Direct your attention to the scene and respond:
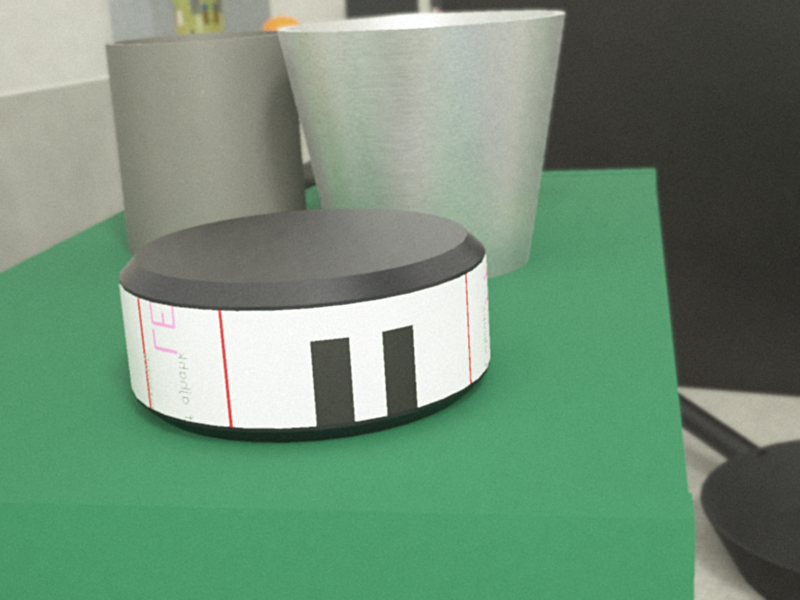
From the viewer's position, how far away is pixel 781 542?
852 mm

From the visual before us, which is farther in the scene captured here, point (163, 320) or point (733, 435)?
point (733, 435)

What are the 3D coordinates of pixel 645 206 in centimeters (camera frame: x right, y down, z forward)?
(9.5, -3.6, 48.0)

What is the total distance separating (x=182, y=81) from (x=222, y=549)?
22.0 centimetres

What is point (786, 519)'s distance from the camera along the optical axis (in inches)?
34.86

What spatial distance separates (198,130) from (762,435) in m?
0.757

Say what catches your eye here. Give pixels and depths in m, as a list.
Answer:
- mug [204, 130]: 0.416 m
- cup [431, 117]: 0.359 m

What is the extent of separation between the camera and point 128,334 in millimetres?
277

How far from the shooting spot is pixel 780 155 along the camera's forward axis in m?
1.083

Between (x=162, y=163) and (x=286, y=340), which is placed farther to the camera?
(x=162, y=163)

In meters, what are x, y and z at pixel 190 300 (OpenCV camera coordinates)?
(-0.043, 0.000, 0.254)

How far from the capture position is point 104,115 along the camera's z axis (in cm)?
120.0

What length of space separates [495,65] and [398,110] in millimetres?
31

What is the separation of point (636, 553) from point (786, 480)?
0.737m

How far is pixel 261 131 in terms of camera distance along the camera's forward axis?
425 mm

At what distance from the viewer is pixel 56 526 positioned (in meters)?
0.237

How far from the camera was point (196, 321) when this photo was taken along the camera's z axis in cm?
25.4

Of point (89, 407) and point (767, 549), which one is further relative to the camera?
point (767, 549)
